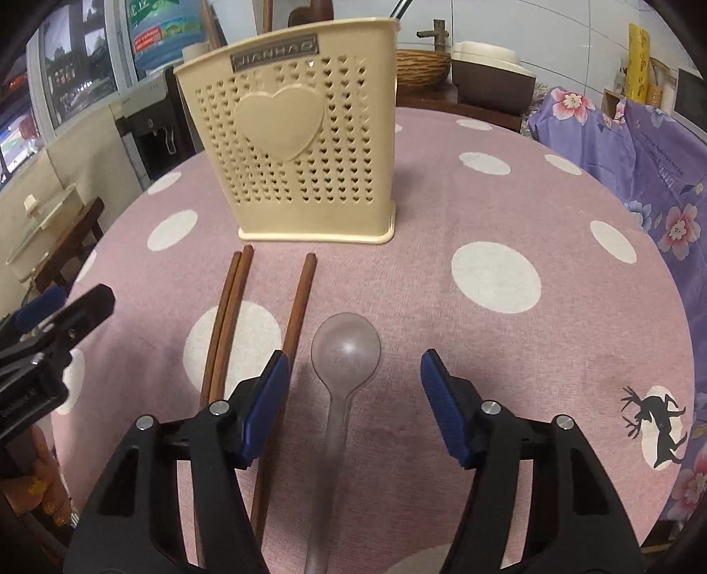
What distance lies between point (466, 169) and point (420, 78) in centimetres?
55.0

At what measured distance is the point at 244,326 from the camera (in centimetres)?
16.2

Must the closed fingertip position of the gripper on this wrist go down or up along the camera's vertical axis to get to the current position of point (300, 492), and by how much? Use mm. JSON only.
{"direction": "down", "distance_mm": 60}

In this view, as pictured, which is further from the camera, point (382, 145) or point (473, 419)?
point (382, 145)

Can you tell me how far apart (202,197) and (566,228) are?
16.23 inches

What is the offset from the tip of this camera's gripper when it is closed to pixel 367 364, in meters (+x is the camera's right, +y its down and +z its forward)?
(0.006, 0.005, 0.010)

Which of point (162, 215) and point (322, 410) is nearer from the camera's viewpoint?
point (322, 410)

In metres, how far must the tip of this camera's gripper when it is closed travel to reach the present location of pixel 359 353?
0.015

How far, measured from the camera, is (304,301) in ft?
0.553

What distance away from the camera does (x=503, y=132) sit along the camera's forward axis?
0.392m

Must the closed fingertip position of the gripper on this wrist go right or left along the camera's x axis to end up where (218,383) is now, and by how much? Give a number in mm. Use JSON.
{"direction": "left", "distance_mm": 78}

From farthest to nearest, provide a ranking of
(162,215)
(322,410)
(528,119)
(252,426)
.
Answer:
(528,119), (162,215), (322,410), (252,426)

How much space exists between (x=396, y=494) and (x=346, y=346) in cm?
8.3

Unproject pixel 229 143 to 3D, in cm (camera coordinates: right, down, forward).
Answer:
(-8.3, -9.4, 14.9)

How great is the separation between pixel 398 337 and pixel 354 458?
0.070 metres

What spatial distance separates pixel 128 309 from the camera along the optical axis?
17.8cm

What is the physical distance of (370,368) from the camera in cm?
13.8

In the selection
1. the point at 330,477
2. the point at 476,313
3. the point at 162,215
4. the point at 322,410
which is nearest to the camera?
the point at 330,477

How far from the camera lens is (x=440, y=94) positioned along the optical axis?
2.065ft

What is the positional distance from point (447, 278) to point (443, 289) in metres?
0.011

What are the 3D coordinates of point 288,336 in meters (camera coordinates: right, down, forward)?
(-0.037, 0.029, 0.151)

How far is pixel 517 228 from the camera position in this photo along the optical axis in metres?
0.207

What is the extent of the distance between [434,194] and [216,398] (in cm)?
24.4

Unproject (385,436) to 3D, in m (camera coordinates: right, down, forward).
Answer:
(0.015, 0.072, 0.115)

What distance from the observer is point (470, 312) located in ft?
0.513

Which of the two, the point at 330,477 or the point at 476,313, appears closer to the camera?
the point at 330,477

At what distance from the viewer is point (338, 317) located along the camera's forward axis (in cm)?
16.2
